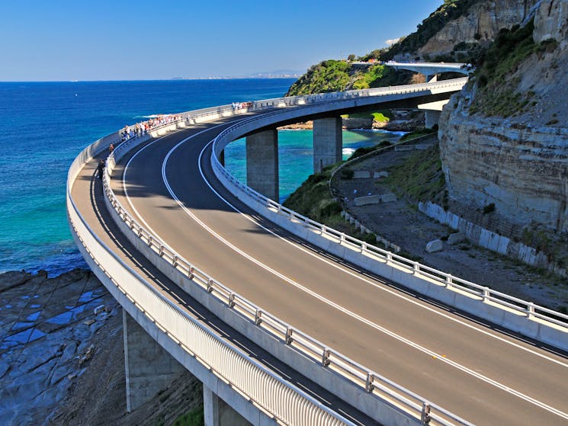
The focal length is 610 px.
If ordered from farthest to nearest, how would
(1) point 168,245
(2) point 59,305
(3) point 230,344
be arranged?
1. (2) point 59,305
2. (1) point 168,245
3. (3) point 230,344

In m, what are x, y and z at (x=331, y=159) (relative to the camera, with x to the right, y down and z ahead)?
(5.98, -6.75, 76.62)

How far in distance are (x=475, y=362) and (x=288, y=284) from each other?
25.7ft

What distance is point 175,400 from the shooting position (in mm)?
24578

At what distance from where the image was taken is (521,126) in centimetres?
3186

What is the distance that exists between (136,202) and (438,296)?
64.5ft

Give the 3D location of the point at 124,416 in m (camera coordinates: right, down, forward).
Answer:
(-7.03, 8.99, 26.73)

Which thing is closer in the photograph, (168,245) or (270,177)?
(168,245)

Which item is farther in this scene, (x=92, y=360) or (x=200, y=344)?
(x=92, y=360)

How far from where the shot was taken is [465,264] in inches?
1254

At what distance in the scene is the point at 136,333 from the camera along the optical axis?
25.8 metres

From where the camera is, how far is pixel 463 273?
30.5 meters

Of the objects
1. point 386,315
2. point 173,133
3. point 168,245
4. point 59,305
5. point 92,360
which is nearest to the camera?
point 386,315

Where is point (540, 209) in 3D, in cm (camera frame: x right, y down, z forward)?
(1291, -19, 3052)

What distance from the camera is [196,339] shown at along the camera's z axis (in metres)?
17.7

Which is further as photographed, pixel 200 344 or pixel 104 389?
pixel 104 389

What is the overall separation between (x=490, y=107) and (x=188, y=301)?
78.5 feet

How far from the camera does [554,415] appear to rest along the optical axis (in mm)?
14867

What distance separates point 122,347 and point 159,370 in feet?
27.0

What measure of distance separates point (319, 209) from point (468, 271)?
725 inches

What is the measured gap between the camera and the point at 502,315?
1981 centimetres

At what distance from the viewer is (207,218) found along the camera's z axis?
32.1m

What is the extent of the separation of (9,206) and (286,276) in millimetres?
57927
